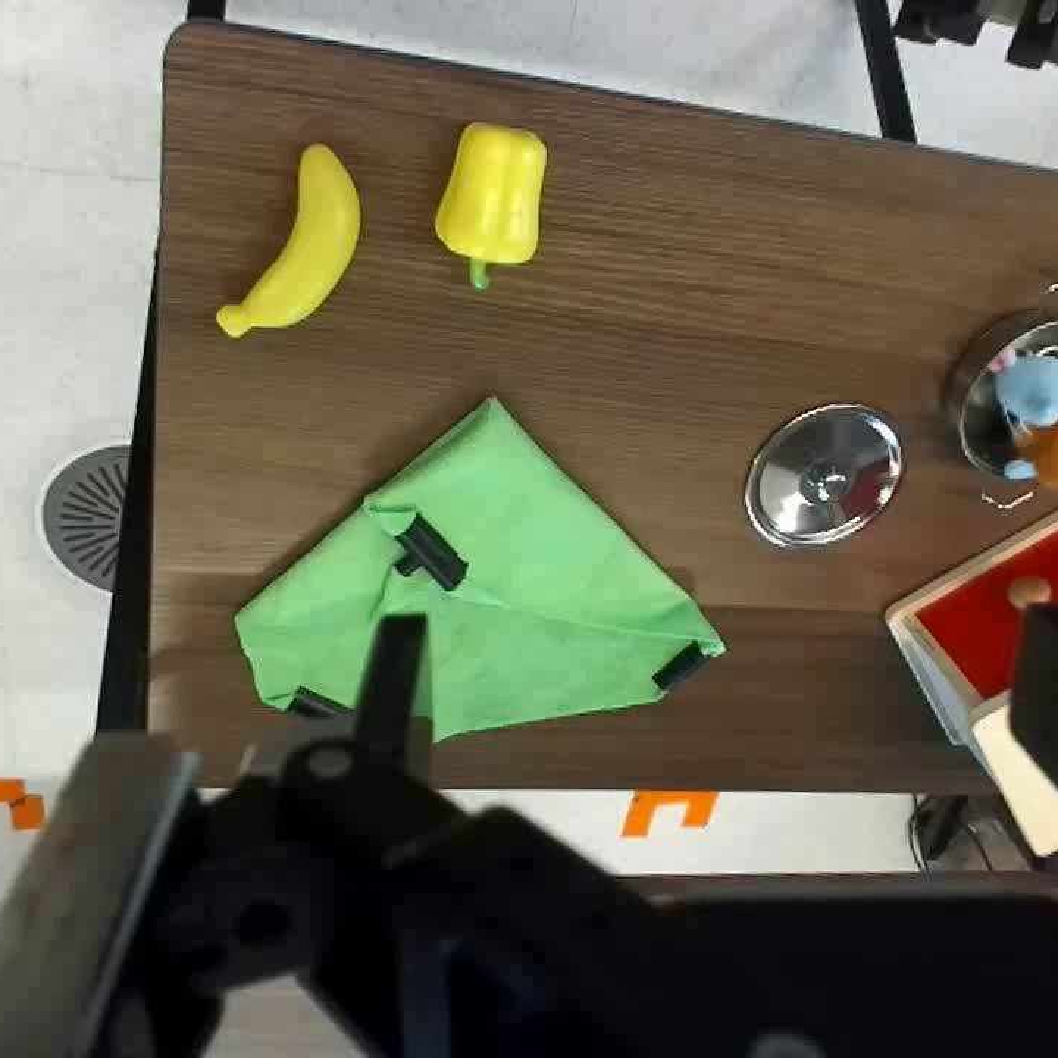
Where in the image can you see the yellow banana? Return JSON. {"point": [310, 243]}
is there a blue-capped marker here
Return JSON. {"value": false}
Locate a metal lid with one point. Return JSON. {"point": [825, 473]}
